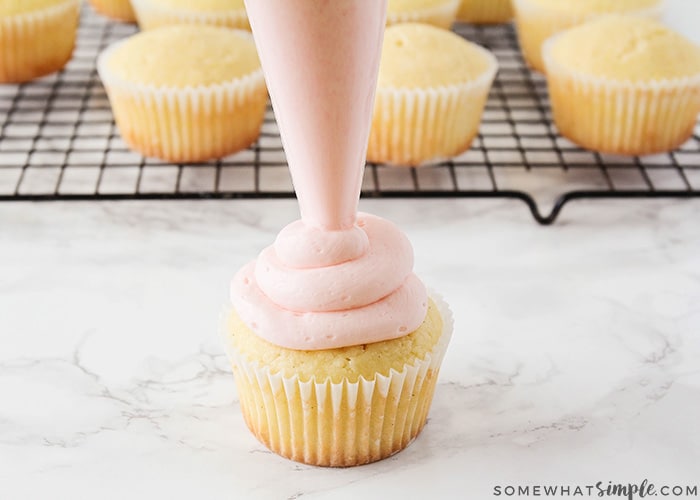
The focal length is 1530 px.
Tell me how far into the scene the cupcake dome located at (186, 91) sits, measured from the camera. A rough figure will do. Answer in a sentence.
The distance between the lens and the cupcake dome located at (186, 91) is 64 centimeters.
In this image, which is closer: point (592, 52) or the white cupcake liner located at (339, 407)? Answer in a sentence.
Of the white cupcake liner located at (339, 407) and point (592, 52), the one nearer the lens is the white cupcake liner located at (339, 407).
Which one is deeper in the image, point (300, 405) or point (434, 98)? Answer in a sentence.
Of the pair point (434, 98) and point (300, 405), the one farther out is point (434, 98).
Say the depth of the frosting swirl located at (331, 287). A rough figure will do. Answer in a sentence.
The depth at the frosting swirl located at (331, 287) is 44 centimeters.
